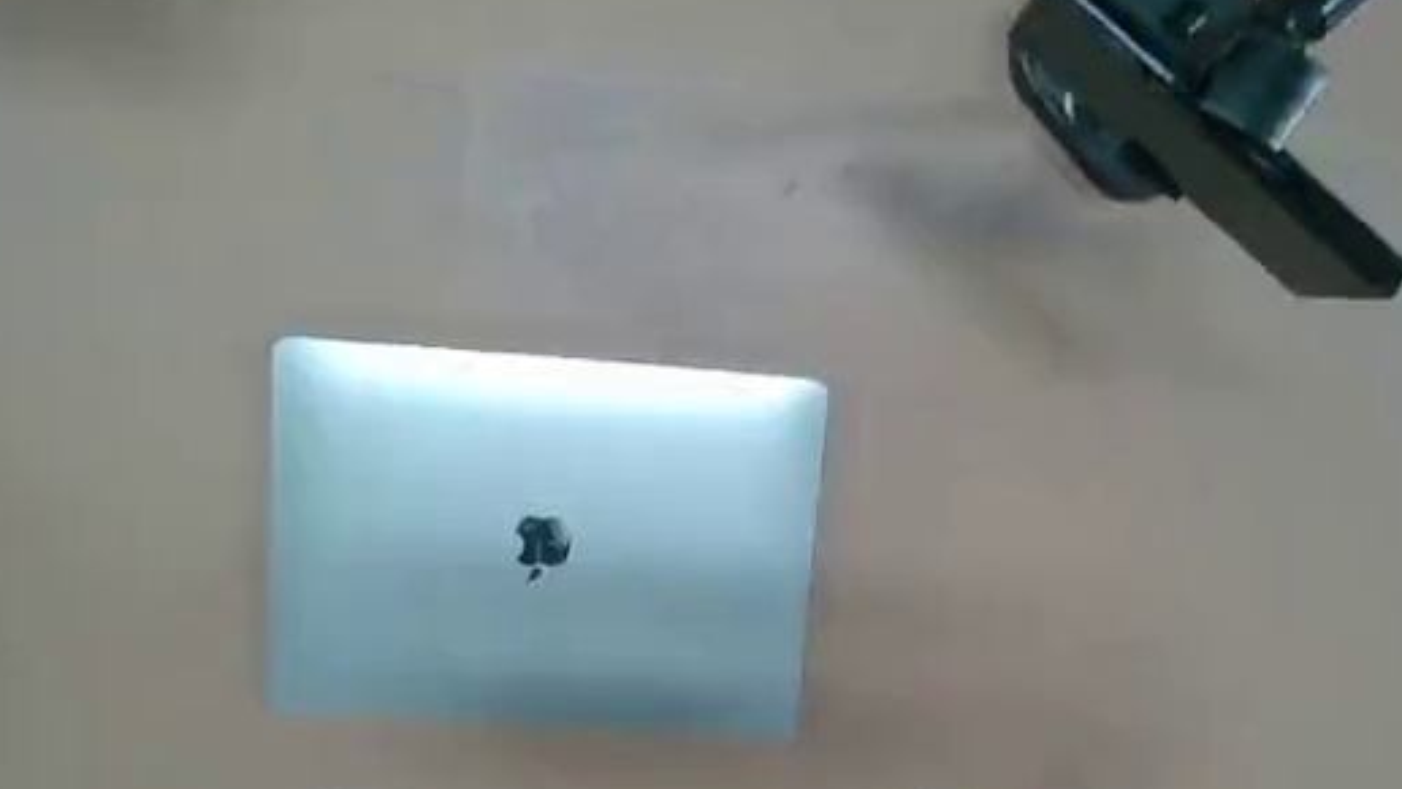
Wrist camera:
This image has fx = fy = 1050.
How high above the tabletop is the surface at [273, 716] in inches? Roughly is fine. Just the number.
0
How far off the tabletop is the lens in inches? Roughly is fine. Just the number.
23
